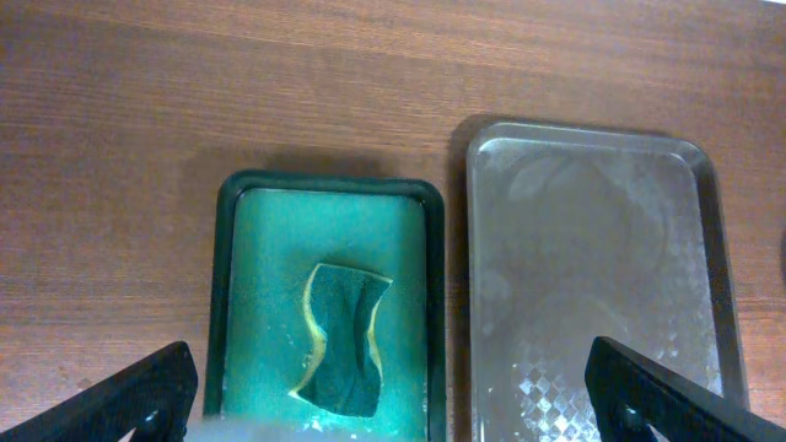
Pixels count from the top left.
Q: Where's the green sponge at x=339, y=386 relative to the claw, left or right?
A: For the green sponge at x=339, y=386, it's left.
Q: The green sponge at x=339, y=386 relative to the end effector axis, up/down, as seen from the wrist camera? Use centimeters. Roughly is fine.
A: About 19 cm down.
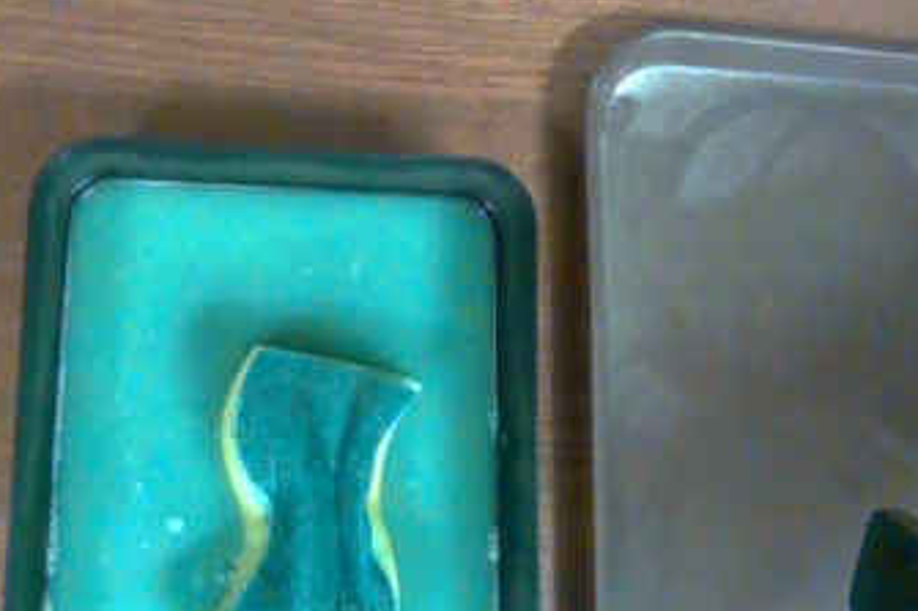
Q: Where's the green tray at x=102, y=160 relative to the claw, left or right?
A: For the green tray at x=102, y=160, it's left.
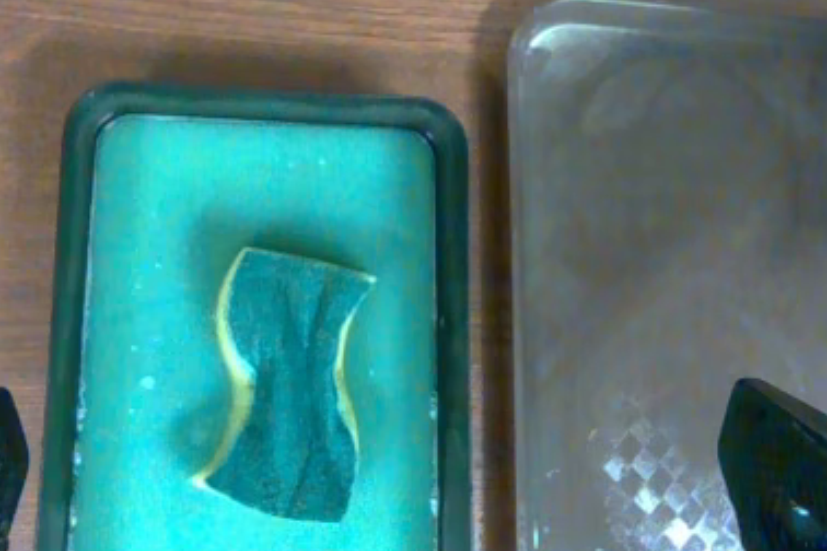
Q: Where's the green tray at x=117, y=99 relative to the claw, left or right?
A: For the green tray at x=117, y=99, it's left.
